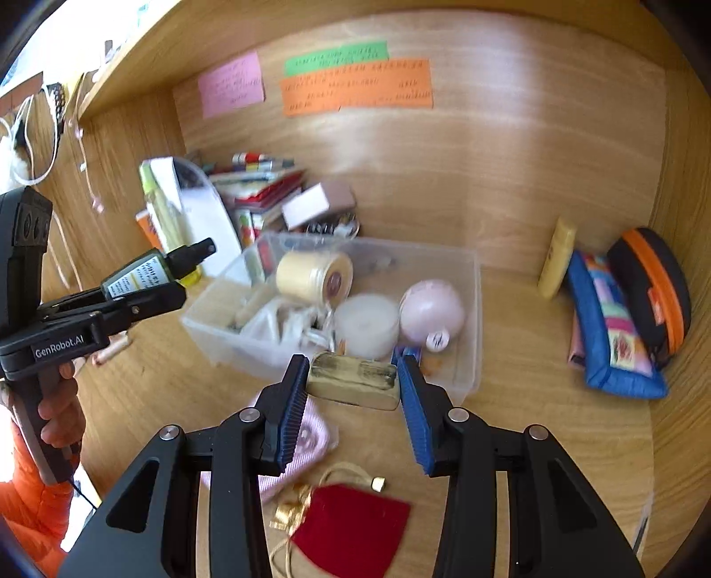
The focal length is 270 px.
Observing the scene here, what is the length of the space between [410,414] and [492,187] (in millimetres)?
304

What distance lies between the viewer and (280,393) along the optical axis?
9.1cm

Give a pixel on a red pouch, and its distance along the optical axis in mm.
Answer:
[351, 528], 138 mm

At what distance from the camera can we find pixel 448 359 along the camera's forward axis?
0.24 m

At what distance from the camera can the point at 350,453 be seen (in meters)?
0.20

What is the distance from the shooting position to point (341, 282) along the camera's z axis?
0.982ft

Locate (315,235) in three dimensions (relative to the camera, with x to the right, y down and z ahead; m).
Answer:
(-0.041, -0.070, 0.313)

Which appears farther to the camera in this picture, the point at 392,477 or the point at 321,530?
the point at 392,477

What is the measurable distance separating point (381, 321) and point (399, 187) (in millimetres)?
191

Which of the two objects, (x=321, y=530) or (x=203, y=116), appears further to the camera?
(x=203, y=116)

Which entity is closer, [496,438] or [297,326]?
[496,438]

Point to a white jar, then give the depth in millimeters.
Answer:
(367, 325), 253 millimeters

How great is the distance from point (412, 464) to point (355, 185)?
0.34 meters

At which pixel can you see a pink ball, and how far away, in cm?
(431, 312), 23.0 cm

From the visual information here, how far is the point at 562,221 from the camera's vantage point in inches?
9.40

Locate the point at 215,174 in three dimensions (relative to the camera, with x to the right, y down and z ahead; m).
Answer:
(-0.210, -0.188, 0.359)

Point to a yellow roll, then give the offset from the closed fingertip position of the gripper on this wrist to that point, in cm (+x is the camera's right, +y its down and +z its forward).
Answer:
(311, 275), offset (-4.1, -5.7, 14.2)

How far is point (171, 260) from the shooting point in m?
0.16

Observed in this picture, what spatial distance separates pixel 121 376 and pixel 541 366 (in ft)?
1.68

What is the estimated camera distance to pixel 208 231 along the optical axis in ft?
1.16

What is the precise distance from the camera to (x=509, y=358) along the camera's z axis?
0.24 meters
